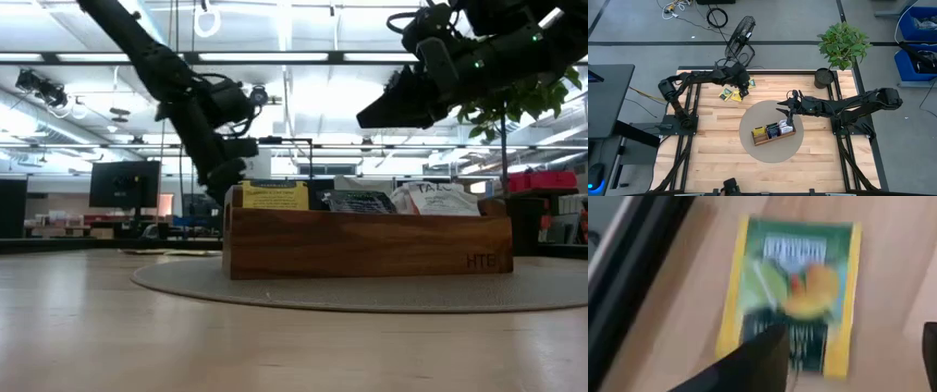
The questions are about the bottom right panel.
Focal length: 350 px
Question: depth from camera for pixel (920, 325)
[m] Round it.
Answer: I'd estimate 0.16 m.

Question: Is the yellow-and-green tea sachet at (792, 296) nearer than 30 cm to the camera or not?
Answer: Yep.

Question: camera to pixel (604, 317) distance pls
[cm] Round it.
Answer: It's about 18 cm away.

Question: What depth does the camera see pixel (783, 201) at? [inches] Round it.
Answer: The depth is 7 in.

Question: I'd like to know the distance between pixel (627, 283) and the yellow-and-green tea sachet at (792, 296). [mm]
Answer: Around 83 mm.

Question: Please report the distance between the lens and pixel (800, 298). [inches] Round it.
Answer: Around 7 in.

